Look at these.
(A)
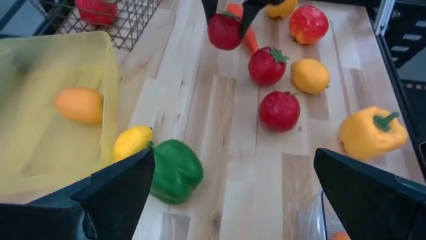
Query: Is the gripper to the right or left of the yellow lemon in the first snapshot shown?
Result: left
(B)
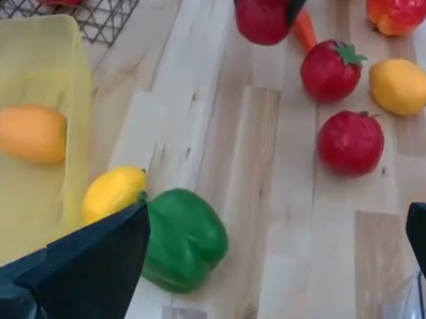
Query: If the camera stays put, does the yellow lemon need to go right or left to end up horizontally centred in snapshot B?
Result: left
